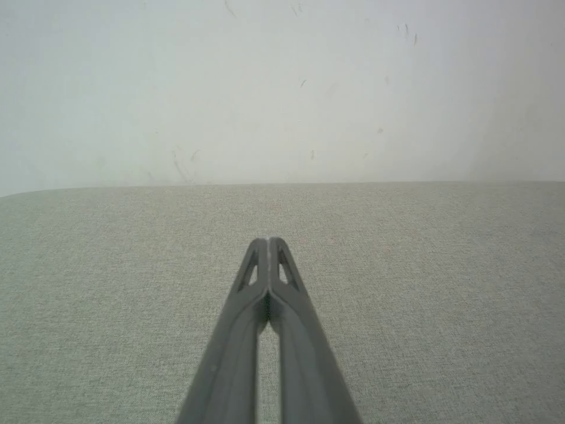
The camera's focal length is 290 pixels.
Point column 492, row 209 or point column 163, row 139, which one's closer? point column 492, row 209
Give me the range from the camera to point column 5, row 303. roughly 9.0 in
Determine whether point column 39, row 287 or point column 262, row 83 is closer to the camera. point column 39, row 287
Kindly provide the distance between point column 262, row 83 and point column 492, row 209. roughly 15.3 in
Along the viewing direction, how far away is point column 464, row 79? roughly 19.9 in
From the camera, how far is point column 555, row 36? roughly 18.6 in
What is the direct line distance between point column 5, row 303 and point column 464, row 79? roughly 27.2 in
